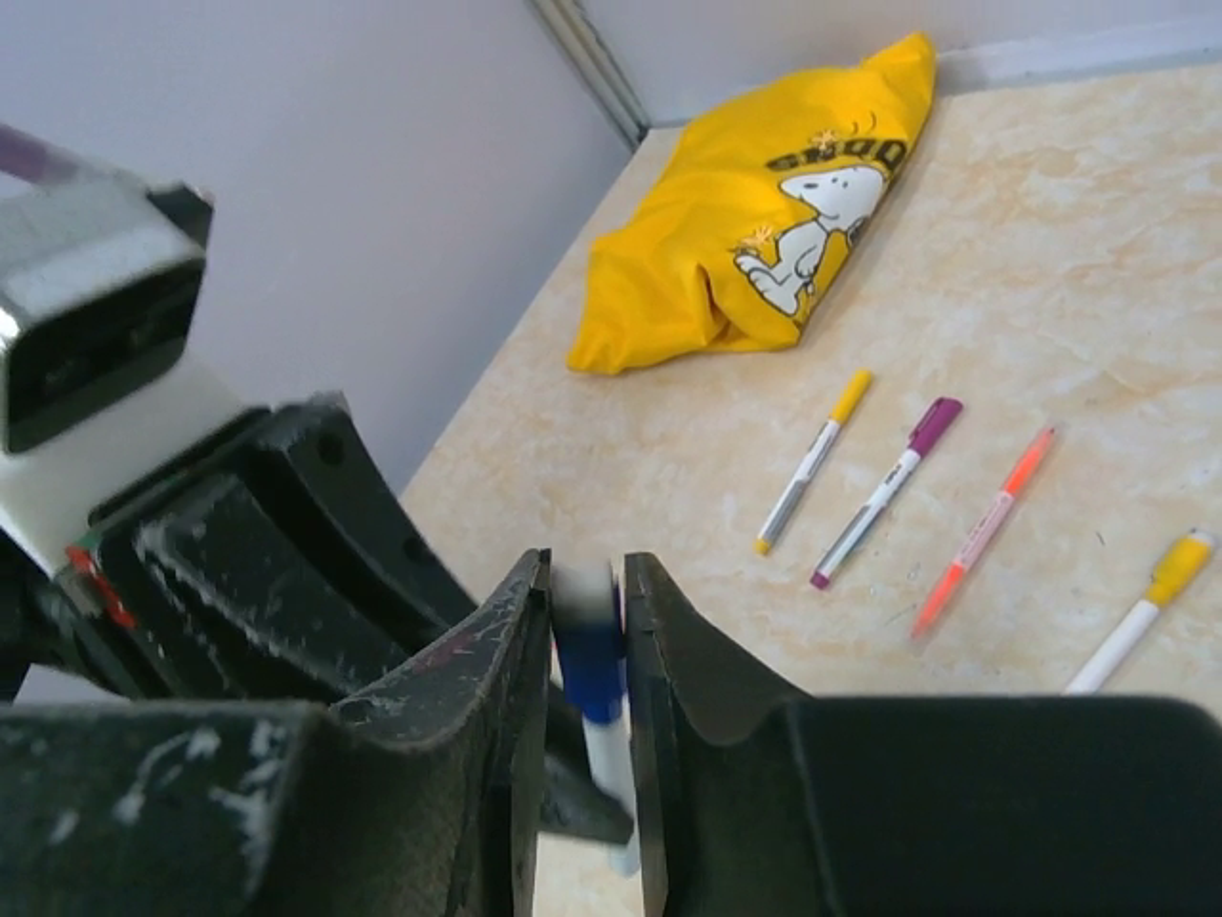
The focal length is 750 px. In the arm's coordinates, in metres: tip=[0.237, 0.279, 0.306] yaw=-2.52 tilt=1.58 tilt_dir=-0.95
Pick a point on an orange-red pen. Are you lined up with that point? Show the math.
Orange-red pen: at (1033, 457)
Spot straight below the gripper: (952, 858)
Error right in the picture ≈ 0.100 m
Error up in the picture ≈ 0.183 m
Picture right, in the arm's axes = (cos(yaw), sin(yaw)) = (cos(-2.52), sin(-2.52)) = (-0.813, -0.582)
Picture up, in the arm's axes = (-sin(yaw), cos(yaw)) = (0.582, -0.813)
Move = error right * picture right + error up * picture up = 0.100 * (-0.813, -0.582) + 0.183 * (0.582, -0.813) = (0.025, -0.207) m
Goal = tip + move = (0.237, 0.279) + (0.025, -0.207) = (0.262, 0.072) m
Length of the move = sqrt(0.025^2 + (-0.207)^2) = 0.209 m
Lined up (within 0.02 m)? 0.209 >= 0.02, so no
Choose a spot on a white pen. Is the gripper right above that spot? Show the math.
White pen: at (940, 415)
Spot straight below the gripper: (952, 858)
Error right in the picture ≈ 0.064 m
Error up in the picture ≈ 0.228 m
Picture right, in the arm's axes = (cos(yaw), sin(yaw)) = (cos(-2.52), sin(-2.52)) = (-0.813, -0.582)
Picture up, in the arm's axes = (-sin(yaw), cos(yaw)) = (0.582, -0.813)
Move = error right * picture right + error up * picture up = 0.064 * (-0.813, -0.582) + 0.228 * (0.582, -0.813) = (0.081, -0.223) m
Goal = tip + move = (0.237, 0.279) + (0.081, -0.223) = (0.318, 0.056) m
Length of the move = sqrt(0.081^2 + (-0.223)^2) = 0.237 m
Lined up (within 0.02 m)? 0.237 >= 0.02, so no
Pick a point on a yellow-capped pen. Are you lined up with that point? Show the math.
Yellow-capped pen: at (863, 377)
Spot straight below the gripper: (952, 858)
Error right in the picture ≈ 0.029 m, after correcting for the viewing angle (in raw pixels, the point is left of the landing spot)
Error up in the picture ≈ 0.282 m
Picture right, in the arm's axes = (cos(yaw), sin(yaw)) = (cos(-2.52), sin(-2.52)) = (-0.813, -0.582)
Picture up, in the arm's axes = (-sin(yaw), cos(yaw)) = (0.582, -0.813)
Move = error right * picture right + error up * picture up = 0.029 * (-0.813, -0.582) + 0.282 * (0.582, -0.813) = (0.141, -0.246) m
Goal = tip + move = (0.237, 0.279) + (0.141, -0.246) = (0.378, 0.033) m
Length of the move = sqrt(0.141^2 + (-0.246)^2) = 0.284 m
Lined up (within 0.02 m)? 0.284 >= 0.02, so no
